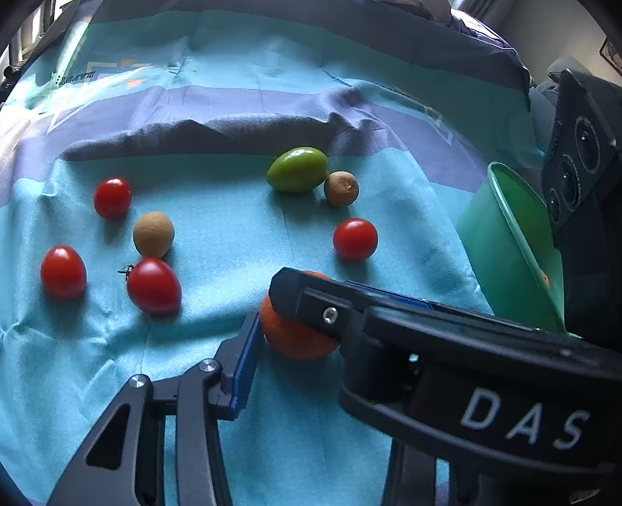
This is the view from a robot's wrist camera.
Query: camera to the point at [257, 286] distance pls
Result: 5.2 inches
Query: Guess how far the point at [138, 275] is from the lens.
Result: 3.8 inches
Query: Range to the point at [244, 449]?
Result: 3.5 inches
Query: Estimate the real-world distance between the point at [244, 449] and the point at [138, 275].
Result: 3.9 inches
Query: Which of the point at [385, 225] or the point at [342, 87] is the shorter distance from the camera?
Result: the point at [385, 225]
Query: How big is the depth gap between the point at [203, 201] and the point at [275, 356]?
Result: 1.4 inches
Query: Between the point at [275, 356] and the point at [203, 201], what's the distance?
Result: 4.3 inches
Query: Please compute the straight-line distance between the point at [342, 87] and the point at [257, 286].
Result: 11.2 inches
